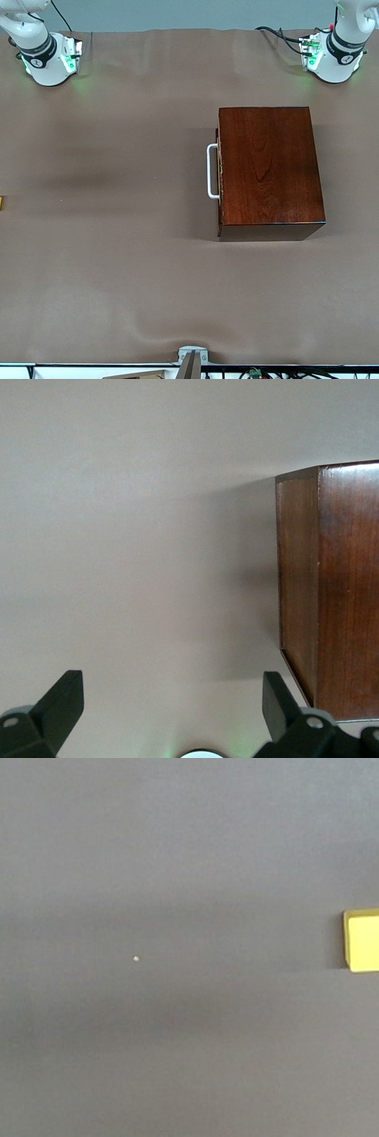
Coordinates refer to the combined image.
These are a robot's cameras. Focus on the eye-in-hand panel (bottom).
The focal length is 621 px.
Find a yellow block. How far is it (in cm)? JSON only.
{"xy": [374, 941], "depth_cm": 54.4}
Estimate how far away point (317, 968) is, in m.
0.60
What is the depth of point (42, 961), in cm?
59.9
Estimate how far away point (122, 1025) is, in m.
0.61
